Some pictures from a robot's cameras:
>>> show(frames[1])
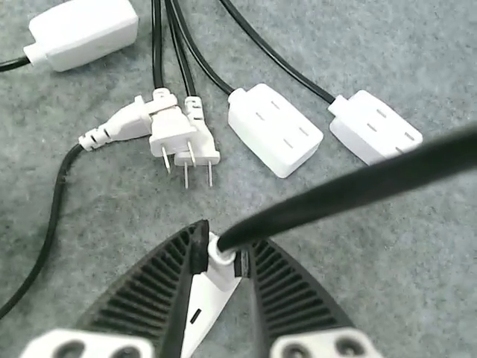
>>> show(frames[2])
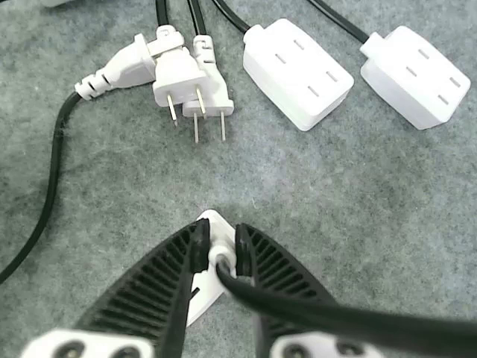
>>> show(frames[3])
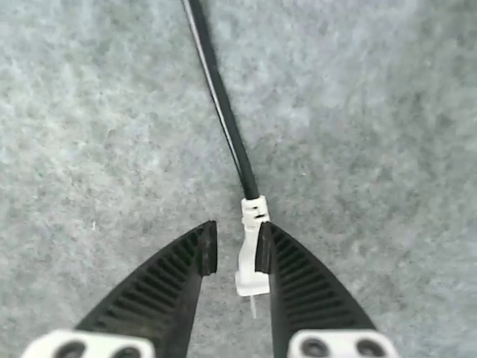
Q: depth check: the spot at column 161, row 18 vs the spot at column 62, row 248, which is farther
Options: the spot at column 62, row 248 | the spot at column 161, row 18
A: the spot at column 62, row 248
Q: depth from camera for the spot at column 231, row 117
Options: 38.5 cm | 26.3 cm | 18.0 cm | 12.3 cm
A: 12.3 cm
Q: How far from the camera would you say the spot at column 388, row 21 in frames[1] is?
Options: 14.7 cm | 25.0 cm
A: 25.0 cm
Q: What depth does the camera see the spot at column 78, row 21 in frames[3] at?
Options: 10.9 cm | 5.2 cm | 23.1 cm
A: 10.9 cm
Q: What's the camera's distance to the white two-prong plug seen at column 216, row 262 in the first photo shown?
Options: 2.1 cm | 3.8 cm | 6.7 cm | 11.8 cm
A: 11.8 cm
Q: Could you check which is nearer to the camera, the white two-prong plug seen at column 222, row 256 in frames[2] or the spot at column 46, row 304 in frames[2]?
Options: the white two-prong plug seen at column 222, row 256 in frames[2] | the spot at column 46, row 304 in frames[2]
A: the white two-prong plug seen at column 222, row 256 in frames[2]
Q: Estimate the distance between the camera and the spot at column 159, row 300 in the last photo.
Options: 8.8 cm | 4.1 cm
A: 8.8 cm
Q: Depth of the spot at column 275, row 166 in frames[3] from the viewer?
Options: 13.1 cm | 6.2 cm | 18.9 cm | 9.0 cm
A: 13.1 cm
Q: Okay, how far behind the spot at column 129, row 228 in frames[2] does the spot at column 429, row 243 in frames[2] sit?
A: 2.4 cm
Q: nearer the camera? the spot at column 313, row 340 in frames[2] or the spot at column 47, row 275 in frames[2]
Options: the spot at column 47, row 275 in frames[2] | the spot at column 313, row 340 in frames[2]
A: the spot at column 313, row 340 in frames[2]
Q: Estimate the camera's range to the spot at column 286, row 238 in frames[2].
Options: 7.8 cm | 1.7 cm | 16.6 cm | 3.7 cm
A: 16.6 cm
